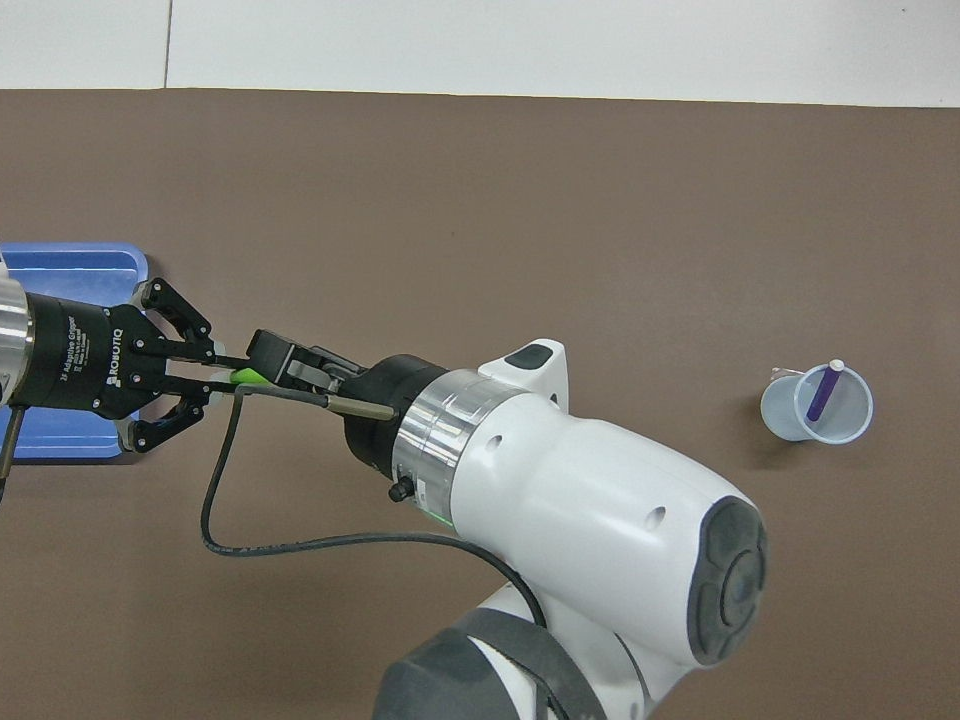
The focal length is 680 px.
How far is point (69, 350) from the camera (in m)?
0.447
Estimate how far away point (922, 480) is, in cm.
86.2
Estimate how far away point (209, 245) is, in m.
0.898
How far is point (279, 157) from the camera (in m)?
0.924
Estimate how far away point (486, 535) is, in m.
0.341
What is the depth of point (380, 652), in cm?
82.6
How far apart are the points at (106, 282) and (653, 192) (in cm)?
73.1
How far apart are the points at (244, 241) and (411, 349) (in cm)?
26.2
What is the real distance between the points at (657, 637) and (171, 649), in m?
0.723
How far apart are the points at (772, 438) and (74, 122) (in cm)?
100.9
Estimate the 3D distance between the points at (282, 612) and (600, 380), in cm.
48.8
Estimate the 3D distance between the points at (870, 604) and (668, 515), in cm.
75.0
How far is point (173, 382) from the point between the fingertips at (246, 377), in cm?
7.6
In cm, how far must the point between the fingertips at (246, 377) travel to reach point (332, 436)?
28.9
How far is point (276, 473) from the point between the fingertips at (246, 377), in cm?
30.1
